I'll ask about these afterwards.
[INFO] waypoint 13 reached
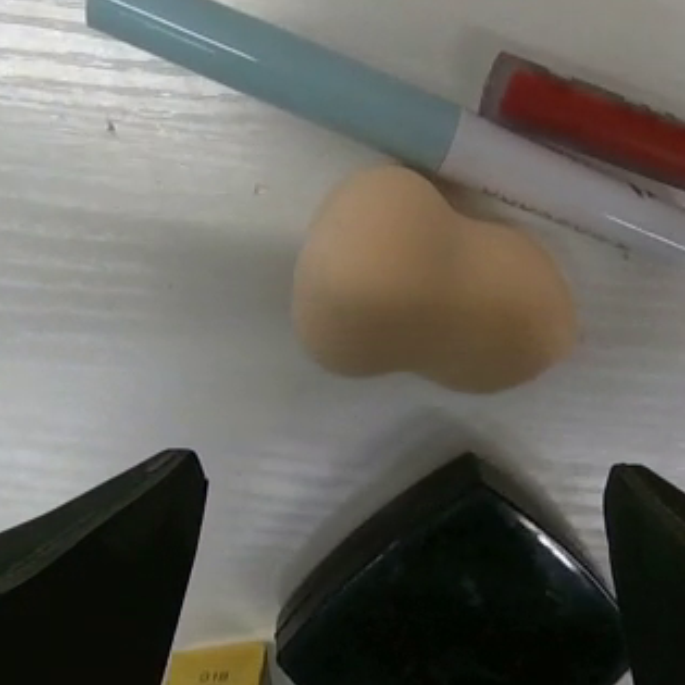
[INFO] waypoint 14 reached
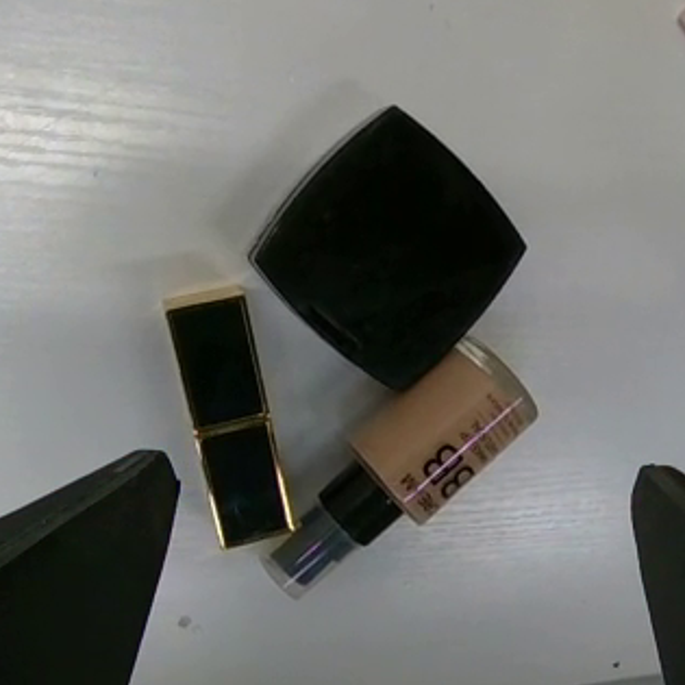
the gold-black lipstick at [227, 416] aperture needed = 2.1cm
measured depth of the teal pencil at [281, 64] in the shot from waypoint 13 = 16.2cm
